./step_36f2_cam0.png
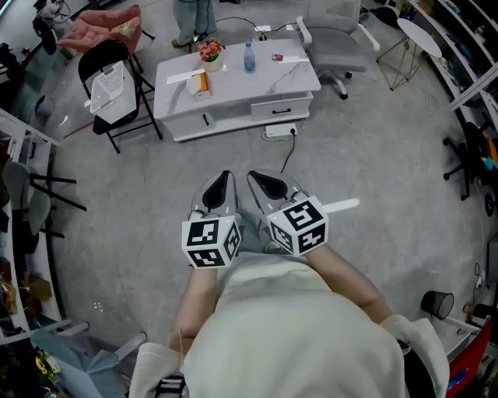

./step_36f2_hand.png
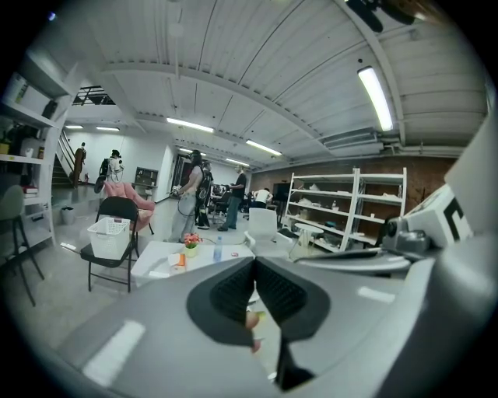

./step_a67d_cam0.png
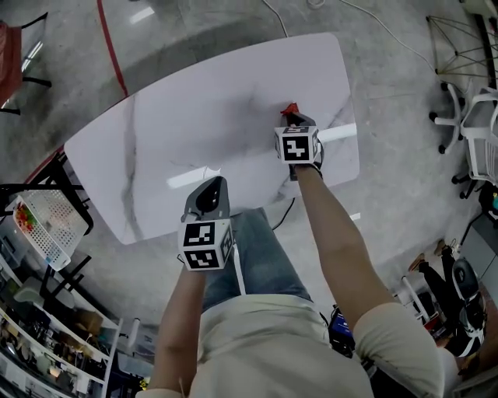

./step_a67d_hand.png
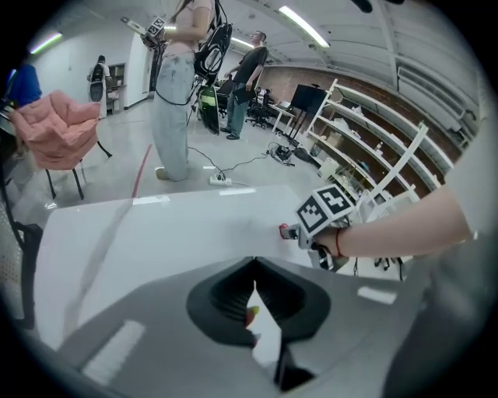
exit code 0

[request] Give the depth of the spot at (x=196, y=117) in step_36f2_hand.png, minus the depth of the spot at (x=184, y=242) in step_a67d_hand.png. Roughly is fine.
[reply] 8 ft
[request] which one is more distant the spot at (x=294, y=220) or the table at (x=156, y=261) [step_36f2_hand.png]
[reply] the spot at (x=294, y=220)
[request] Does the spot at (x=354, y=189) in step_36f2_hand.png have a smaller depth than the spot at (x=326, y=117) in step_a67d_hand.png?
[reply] yes
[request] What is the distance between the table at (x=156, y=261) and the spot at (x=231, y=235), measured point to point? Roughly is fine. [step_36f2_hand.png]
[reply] 7 ft
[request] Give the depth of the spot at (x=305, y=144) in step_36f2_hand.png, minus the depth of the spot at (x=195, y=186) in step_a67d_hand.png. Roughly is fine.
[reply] 8 ft
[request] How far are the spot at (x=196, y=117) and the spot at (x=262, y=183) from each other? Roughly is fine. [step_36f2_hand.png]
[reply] 14 ft
